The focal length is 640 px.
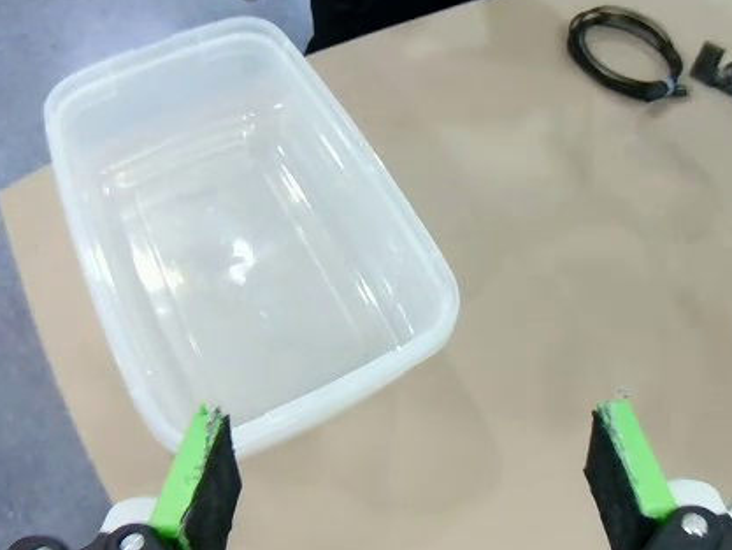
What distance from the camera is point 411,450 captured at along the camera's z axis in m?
0.461

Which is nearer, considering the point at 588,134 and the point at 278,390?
the point at 278,390

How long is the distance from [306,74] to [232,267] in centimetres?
16.8

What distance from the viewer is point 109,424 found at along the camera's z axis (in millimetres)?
452

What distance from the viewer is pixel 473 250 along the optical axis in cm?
55.2

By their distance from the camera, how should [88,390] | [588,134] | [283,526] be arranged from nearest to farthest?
[283,526] → [88,390] → [588,134]

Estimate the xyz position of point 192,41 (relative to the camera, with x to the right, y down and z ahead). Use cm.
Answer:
(-14.8, -19.4, 49.8)

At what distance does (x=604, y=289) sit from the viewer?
54.3cm

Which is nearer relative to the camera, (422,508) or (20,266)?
(422,508)

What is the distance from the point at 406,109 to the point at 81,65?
1.639 m

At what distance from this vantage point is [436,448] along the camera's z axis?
18.25 inches

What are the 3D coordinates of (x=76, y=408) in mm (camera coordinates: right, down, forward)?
(-226, 104, 455)

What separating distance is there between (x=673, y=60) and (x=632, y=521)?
0.743m

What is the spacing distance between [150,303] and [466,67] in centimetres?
41.5

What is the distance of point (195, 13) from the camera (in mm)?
1993

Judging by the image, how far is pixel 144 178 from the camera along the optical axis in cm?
55.3

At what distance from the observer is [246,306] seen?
1.657ft

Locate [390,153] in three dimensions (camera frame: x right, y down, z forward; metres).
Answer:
(0.023, -0.115, 0.599)

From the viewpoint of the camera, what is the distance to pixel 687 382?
0.502 metres

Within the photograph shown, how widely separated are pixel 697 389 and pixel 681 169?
0.253m

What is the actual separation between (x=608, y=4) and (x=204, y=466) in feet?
2.744

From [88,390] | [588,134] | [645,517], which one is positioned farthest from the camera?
[588,134]
